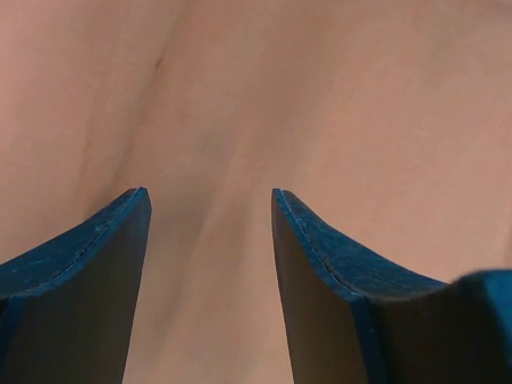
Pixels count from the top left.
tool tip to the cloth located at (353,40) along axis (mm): 76
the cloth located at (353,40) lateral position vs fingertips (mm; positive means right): +61
